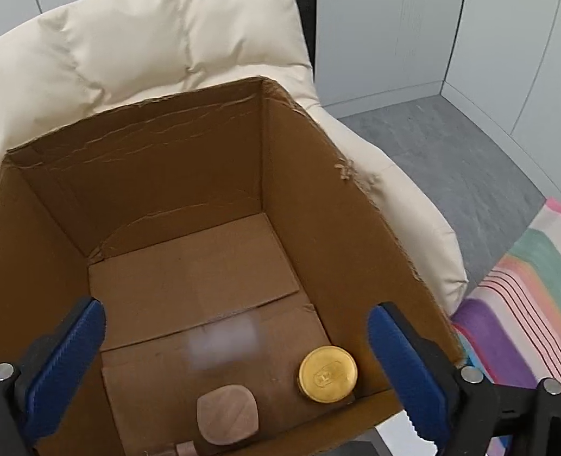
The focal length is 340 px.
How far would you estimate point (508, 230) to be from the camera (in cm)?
97.9

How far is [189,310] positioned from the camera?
38.7 centimetres

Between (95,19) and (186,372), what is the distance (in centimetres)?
47.4

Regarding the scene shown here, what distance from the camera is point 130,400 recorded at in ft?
1.027

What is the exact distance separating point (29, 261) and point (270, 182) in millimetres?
283

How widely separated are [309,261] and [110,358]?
0.260 meters

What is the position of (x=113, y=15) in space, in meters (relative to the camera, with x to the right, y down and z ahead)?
(-0.222, -0.294, 0.350)

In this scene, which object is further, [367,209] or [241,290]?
[241,290]

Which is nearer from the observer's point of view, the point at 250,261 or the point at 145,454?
the point at 145,454

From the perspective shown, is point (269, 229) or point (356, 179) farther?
point (269, 229)

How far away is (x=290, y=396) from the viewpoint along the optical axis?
0.335 meters

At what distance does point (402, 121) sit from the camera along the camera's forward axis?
1.279 meters

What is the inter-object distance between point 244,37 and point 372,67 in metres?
0.892

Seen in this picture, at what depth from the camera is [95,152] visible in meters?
0.292

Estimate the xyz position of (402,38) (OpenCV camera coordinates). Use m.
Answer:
(0.491, -0.706, 1.072)

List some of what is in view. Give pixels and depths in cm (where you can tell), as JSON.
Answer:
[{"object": "striped colourful rug", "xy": [559, 311]}, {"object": "small clear bottle", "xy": [168, 455]}, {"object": "beige squarish case", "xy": [228, 415], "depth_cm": 30.4}, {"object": "open cardboard box", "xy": [342, 203], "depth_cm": 25.4}, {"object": "gold cap", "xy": [327, 375], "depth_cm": 29.4}, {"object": "blurred white translucent lid", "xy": [222, 337], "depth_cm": 36.9}]

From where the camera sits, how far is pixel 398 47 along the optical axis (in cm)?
110.2

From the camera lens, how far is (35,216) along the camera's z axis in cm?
27.3
